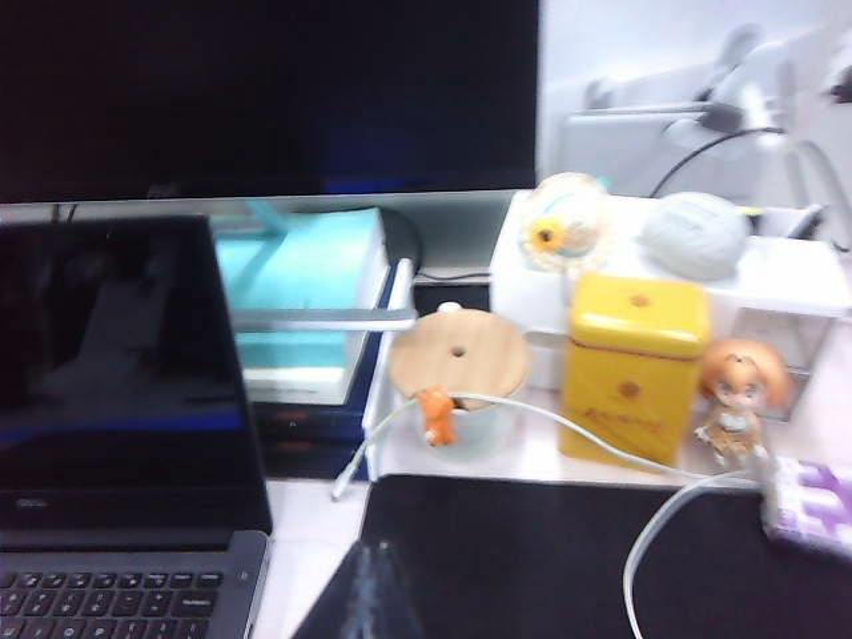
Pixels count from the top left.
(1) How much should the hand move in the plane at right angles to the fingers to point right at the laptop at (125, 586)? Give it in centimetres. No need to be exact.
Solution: 19 centimeters left, then 26 centimeters down.
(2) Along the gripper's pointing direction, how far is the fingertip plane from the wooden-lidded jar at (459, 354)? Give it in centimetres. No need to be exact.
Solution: 30 centimeters.
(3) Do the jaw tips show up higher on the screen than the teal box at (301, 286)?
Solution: No.
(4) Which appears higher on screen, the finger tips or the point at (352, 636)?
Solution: The finger tips.
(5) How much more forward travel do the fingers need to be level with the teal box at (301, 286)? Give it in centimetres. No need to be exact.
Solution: 36 centimeters.
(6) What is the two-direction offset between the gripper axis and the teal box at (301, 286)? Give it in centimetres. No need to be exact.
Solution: 10 centimeters left, then 15 centimeters down.
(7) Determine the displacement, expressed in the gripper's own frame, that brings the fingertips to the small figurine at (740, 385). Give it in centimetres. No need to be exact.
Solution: 21 centimeters right, then 17 centimeters down, then 26 centimeters forward.
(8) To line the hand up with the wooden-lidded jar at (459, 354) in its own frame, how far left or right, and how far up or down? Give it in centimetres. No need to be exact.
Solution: 2 centimeters right, then 18 centimeters down.
